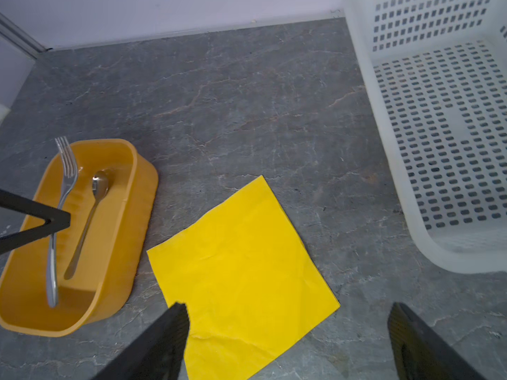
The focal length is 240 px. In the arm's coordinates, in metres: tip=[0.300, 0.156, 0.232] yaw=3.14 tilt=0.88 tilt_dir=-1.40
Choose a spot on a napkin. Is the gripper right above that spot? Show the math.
Napkin: at (242, 271)
Where the gripper would land: (320, 296)
Gap right in the image ~ -0.103 m
Gap up in the image ~ 0.028 m
Image right, in the arm's axes = (cos(yaw), sin(yaw)) = (cos(3.14), sin(3.14)) = (-1.000, 0.002)
Image up, in the arm's axes = (-sin(yaw), cos(yaw)) = (-0.002, -1.000)
Move = gap right * image right + gap up * image up = -0.103 * (-1.000, 0.002) + 0.028 * (-0.002, -1.000) = (0.103, -0.028) m
Goal = tip + move = (0.300, 0.156) + (0.103, -0.028) = (0.403, 0.128) m
Distance to move = sqrt(0.103**2 + (-0.028)**2) = 0.107 m
Lined up (within 0.02 m)? 0.107 >= 0.02, so no
